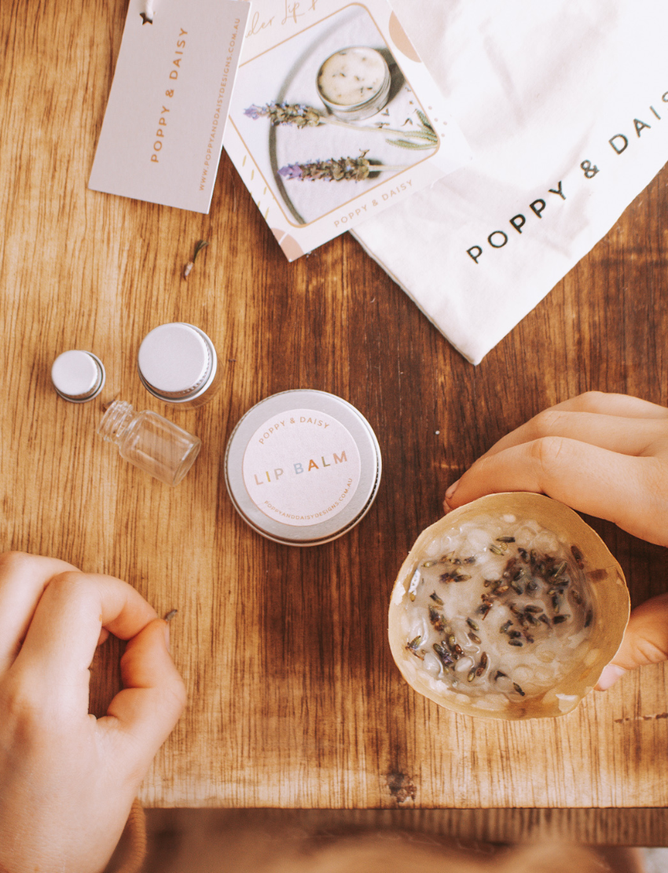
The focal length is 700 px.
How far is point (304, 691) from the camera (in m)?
0.247
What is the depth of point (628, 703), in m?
0.243
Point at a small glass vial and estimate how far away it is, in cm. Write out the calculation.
Pixel: (150, 442)
Edge pixels: (104, 414), (191, 466)
Apparent span = √((191 − 104)² + (466 − 414)²) = 101 px
Real span ≈ 3.7 cm
Depth = focal length × real span ÷ apparent span = 700 × 3.7 ÷ 101 = 25.6 cm
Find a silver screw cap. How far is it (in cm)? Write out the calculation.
Pixel: (176, 362)
Edge pixels: (168, 399), (185, 322)
Apparent span = √((185 − 168)² + (399 − 322)²) = 79 px
Real span ≈ 2.7 cm
Depth = focal length × real span ÷ apparent span = 700 × 2.7 ÷ 79 = 23.9 cm
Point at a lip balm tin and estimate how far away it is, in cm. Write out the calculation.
Pixel: (302, 467)
Edge pixels: (239, 513), (366, 421)
Apparent span = √((366 − 239)² + (513 − 421)²) = 157 px
Real span ≈ 5.6 cm
Depth = focal length × real span ÷ apparent span = 700 × 5.6 ÷ 157 = 25.0 cm
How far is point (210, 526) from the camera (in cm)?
25.3
